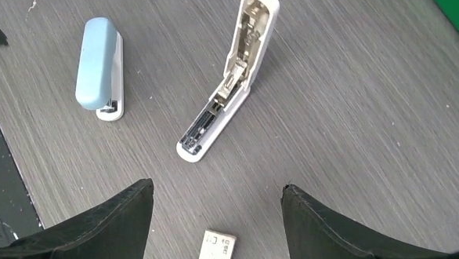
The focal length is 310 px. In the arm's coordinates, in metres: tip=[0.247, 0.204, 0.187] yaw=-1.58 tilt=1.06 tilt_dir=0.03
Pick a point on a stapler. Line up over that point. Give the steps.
Stapler: at (260, 5)
Spot straight below the gripper: (232, 200)
Offset right in the picture: about 0.027 m
Offset up in the picture: about 0.139 m
Picture right, in the arm's axes = (cos(yaw), sin(yaw)) = (cos(-1.58), sin(-1.58)) = (-0.009, -1.000)
Picture up, in the arm's axes = (-sin(yaw), cos(yaw)) = (1.000, -0.009)
Move = offset right * picture right + offset up * picture up = 0.027 * (-0.009, -1.000) + 0.139 * (1.000, -0.009) = (0.139, -0.028) m
Target = tip + move = (0.247, 0.204) + (0.139, -0.028) = (0.386, 0.176) m
Distance to move = sqrt(0.139^2 + (-0.028)^2) = 0.142 m
Lined up before moving (within 0.02 m)? 0.142 >= 0.02, so no
